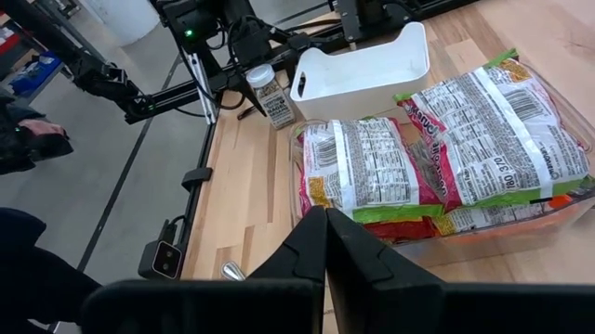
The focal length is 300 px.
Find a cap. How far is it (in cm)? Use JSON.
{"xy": [261, 74], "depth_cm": 46.6}
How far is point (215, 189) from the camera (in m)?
0.51
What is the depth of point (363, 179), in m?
0.26
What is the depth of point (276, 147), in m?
0.52
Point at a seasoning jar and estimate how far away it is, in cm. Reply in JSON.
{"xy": [270, 93], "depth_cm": 48.0}
